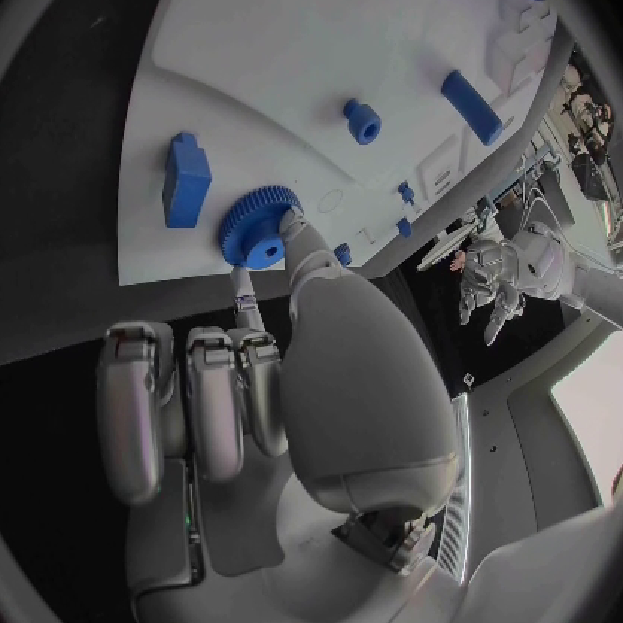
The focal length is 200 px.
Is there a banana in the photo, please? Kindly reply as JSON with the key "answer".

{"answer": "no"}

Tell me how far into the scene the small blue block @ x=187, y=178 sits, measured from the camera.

5.0 cm.

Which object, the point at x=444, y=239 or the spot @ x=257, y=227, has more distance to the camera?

The point at x=444, y=239.

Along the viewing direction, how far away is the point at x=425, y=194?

23.3 cm.

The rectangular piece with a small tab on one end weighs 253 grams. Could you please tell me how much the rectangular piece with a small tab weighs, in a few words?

253 grams

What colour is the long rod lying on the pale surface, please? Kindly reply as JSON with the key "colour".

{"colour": "blue"}

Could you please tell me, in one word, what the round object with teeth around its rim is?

Gear

